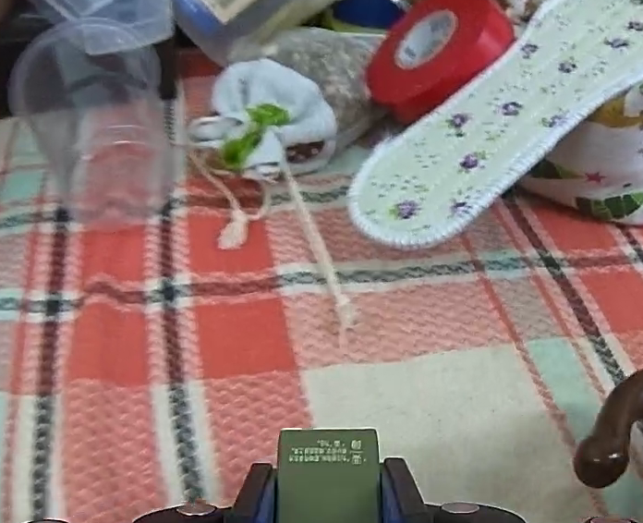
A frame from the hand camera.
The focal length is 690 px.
Is a flowered insole visible? Return a boolean. -> True
